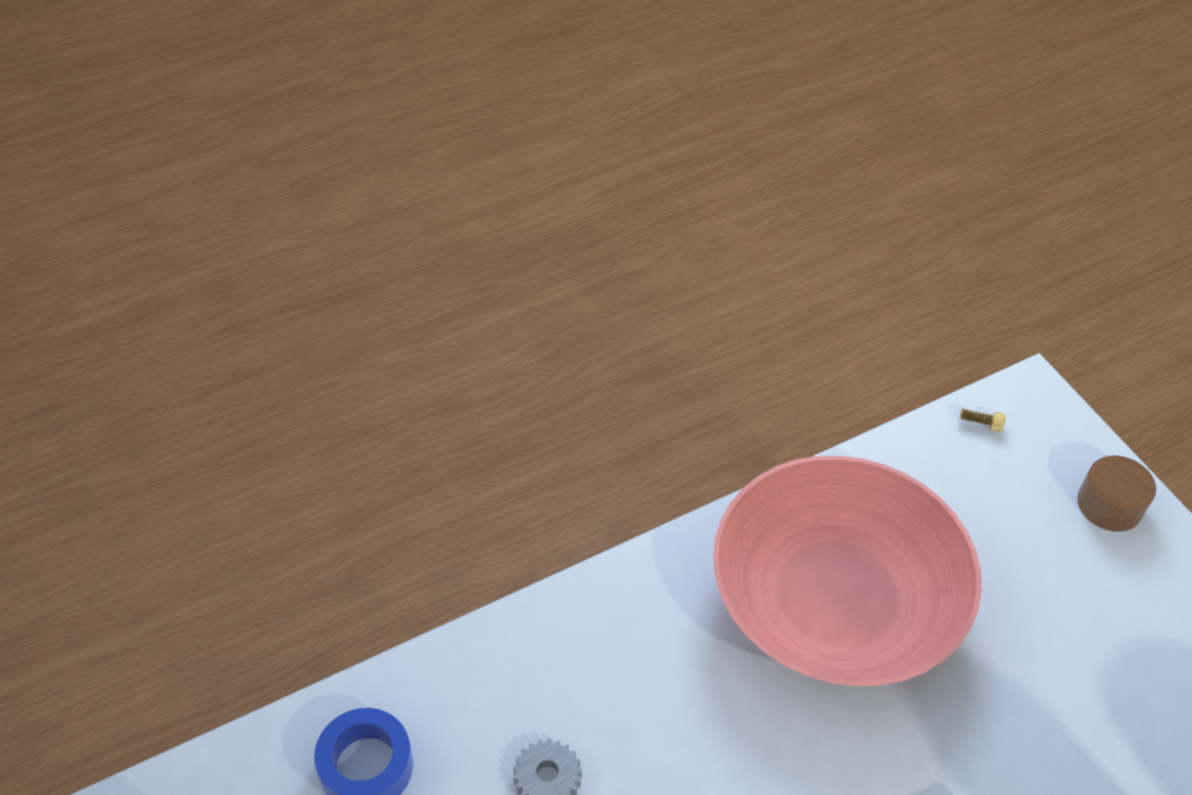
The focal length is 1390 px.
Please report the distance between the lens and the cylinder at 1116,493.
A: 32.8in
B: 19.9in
A
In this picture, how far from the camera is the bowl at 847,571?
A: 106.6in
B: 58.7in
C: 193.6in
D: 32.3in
D
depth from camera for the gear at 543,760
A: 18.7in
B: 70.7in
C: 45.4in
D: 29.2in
D
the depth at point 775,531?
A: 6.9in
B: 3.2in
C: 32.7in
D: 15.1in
C
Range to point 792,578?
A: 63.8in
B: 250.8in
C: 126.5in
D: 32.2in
D
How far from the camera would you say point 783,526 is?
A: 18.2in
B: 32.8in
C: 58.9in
B
